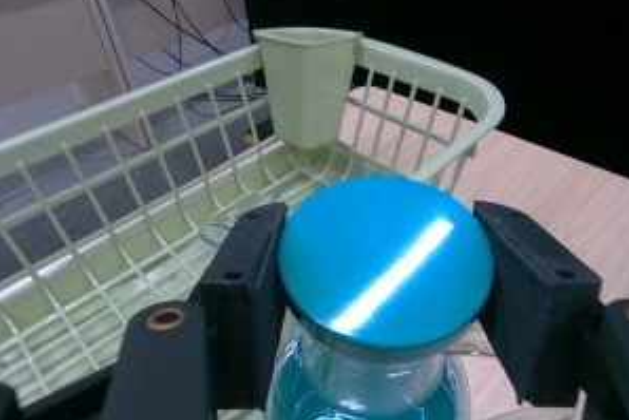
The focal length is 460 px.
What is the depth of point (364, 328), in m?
0.072
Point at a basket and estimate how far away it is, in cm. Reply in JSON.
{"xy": [22, 309], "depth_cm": 33.3}
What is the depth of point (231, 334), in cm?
7.1
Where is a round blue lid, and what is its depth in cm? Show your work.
Location: (385, 254)
Endpoints: (279, 263), (492, 263)
Apparent size = 492 - 279 = 213 px
Real size ≈ 3.8 cm
Depth = focal length * real size / apparent size = 460 * 3.8 / 213 = 8.2 cm
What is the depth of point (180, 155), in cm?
164.9
